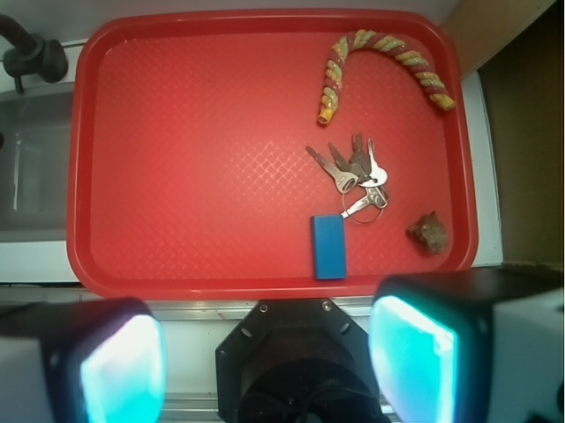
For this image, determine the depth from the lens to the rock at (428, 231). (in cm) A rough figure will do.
Approximately 26 cm
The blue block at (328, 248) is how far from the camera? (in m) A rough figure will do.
Approximately 0.28 m
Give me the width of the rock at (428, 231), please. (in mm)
Approximately 35 mm
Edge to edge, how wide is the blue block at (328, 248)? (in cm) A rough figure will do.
Approximately 3 cm
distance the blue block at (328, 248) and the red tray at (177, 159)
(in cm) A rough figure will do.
Approximately 17 cm
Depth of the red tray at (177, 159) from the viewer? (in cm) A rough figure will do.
Approximately 29 cm
